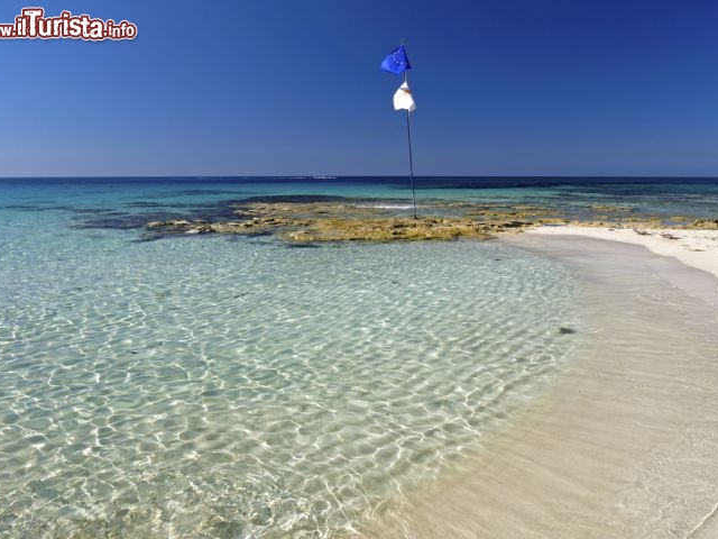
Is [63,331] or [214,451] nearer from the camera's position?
[214,451]

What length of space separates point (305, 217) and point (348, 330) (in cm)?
2883

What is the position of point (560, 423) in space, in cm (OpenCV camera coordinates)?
(293, 224, 655)

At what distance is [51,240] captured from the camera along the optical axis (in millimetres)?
25167

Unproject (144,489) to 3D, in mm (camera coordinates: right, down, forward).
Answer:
(-2482, 2539, 5362)

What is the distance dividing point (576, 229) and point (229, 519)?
1144 inches

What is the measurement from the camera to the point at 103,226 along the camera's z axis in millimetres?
32552

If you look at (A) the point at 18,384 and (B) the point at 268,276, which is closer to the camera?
(A) the point at 18,384

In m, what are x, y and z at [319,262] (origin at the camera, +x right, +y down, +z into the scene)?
(-1.64, -0.30, 19.04)

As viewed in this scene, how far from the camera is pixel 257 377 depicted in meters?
8.30

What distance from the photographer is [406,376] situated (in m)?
8.32

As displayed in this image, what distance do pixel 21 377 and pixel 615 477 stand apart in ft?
31.1

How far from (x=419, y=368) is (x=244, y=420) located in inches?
132

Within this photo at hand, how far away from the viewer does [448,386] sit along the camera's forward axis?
25.9ft

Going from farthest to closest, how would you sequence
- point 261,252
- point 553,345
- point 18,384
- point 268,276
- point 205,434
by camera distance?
point 261,252 → point 268,276 → point 553,345 → point 18,384 → point 205,434

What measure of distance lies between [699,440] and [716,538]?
1958 mm

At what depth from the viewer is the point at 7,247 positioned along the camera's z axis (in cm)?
2263

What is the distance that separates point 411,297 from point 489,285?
2.89m

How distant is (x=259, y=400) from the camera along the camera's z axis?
295 inches

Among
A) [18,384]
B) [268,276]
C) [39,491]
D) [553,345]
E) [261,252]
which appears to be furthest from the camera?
[261,252]

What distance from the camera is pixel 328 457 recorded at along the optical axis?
19.6 ft

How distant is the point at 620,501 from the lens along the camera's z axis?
4.82 metres

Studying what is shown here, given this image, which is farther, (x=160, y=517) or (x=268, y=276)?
(x=268, y=276)
